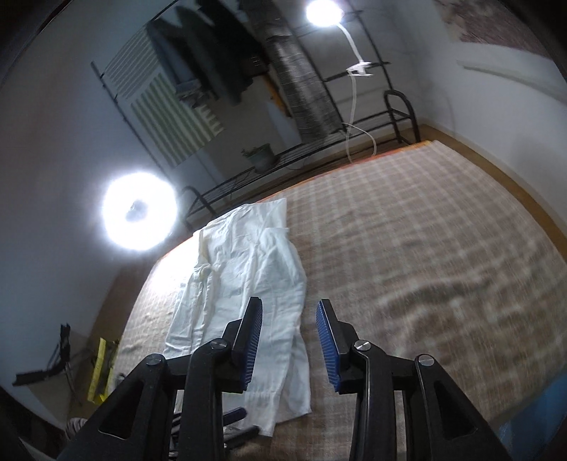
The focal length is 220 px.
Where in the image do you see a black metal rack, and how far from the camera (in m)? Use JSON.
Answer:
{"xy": [303, 152], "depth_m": 1.118}

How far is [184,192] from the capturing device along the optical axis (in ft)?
4.510

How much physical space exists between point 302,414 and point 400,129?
5.230 feet

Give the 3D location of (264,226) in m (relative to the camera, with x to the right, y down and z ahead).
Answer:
(-0.047, -0.047, 0.531)

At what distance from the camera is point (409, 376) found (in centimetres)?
6.1

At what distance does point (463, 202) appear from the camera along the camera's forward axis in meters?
0.296

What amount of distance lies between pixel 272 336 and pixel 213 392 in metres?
0.265

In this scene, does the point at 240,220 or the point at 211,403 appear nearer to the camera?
the point at 211,403

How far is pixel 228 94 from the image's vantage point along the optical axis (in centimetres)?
71.3

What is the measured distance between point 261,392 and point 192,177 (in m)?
1.719

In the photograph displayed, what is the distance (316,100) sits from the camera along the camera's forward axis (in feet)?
2.536

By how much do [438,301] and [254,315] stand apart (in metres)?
0.243

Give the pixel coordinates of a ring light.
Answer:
(138, 209)

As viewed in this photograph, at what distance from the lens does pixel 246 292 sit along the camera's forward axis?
0.395 metres

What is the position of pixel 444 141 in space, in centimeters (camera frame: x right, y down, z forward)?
(100.9, -65.4, 96.9)

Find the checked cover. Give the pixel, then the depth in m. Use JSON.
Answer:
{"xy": [425, 266], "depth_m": 0.265}

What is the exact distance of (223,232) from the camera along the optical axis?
23.77 inches

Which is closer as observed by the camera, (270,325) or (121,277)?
(270,325)

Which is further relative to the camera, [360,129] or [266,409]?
[360,129]

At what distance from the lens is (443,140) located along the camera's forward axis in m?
0.981
